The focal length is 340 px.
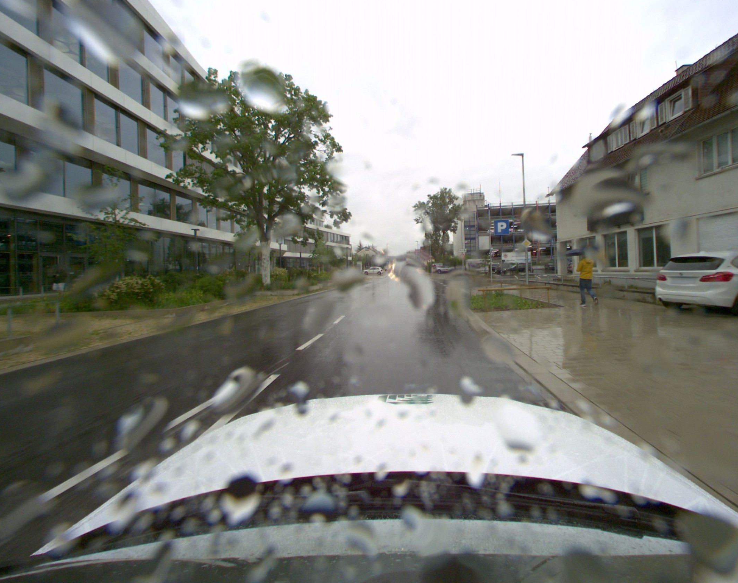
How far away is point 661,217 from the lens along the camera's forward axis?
13.8 m

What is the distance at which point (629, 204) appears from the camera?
15.5m

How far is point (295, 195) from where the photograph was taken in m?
21.9

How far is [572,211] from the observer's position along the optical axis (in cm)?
2106

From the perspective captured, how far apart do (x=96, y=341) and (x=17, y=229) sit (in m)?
21.0

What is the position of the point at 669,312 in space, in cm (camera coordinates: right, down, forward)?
(803, 56, 834)

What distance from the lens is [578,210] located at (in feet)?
67.5

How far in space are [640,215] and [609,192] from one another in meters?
2.90

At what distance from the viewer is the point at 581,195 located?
807 inches

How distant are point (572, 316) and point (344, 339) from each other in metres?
6.14

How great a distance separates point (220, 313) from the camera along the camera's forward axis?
1235cm

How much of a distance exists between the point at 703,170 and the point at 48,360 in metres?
20.1

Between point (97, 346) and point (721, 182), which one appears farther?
point (721, 182)

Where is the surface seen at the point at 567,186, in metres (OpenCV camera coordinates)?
(13.12, -6.86, 20.67)

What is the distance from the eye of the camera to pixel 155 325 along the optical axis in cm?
1002

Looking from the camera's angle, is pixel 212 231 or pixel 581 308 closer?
pixel 581 308

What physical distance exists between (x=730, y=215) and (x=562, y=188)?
437 inches

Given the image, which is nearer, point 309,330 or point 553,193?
point 309,330

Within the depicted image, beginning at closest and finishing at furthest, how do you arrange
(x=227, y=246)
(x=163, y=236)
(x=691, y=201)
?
(x=691, y=201), (x=163, y=236), (x=227, y=246)

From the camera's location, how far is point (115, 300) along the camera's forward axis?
42.9 ft

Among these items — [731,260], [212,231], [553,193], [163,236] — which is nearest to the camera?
[731,260]

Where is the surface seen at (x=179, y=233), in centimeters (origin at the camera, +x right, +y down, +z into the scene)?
(-1847, -576, 3482)

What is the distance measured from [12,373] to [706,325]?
13897 mm
